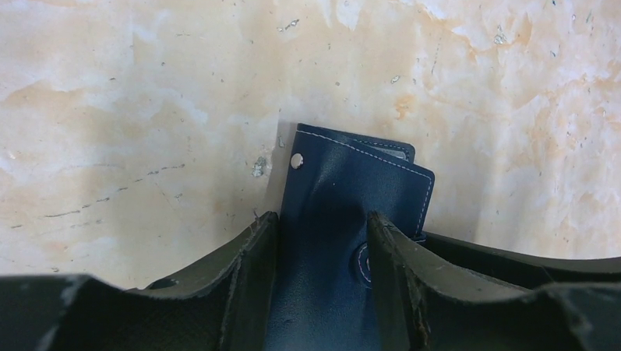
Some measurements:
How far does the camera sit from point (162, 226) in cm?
13.6 cm from the camera.
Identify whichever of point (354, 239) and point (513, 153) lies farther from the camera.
Point (513, 153) is further.
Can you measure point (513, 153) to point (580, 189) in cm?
~9.1 cm
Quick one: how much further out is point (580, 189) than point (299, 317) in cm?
10.9 cm.
